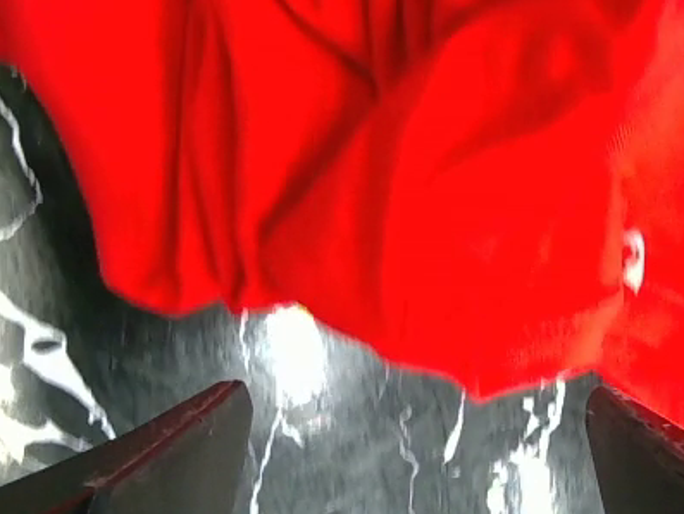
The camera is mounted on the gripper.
**The gripper needs to line up with the red cloth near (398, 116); what side-to-side move does that take (metres)?**
Seen from the wrist camera, the red cloth is offset from the fingertips by 0.004m left.

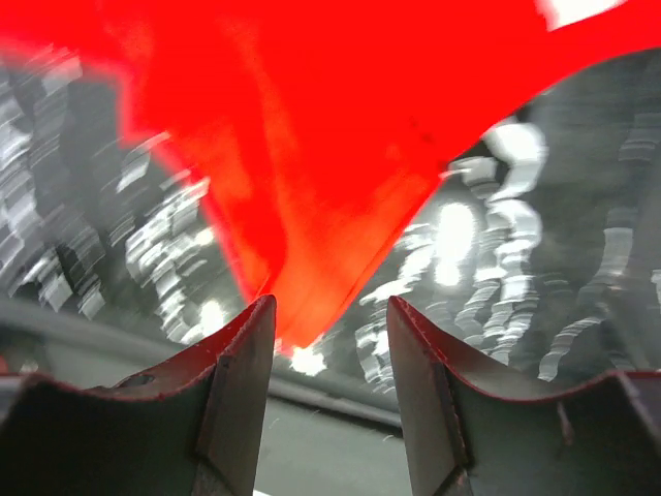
**The gripper needs to line up with the red cloth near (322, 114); what side-to-side move does that take (metres)?**
Seen from the wrist camera, the red cloth is offset from the fingertips by 0.004m left.

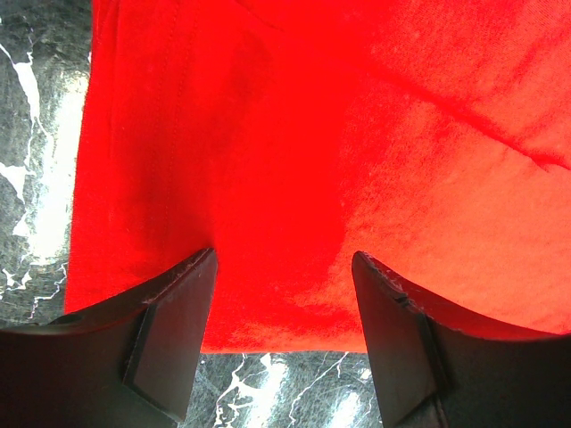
**The gripper needs to line up with the red cloth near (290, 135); what side-to-side move does that take (metres)?**
Seen from the wrist camera, the red cloth is offset from the fingertips by 0.003m right.

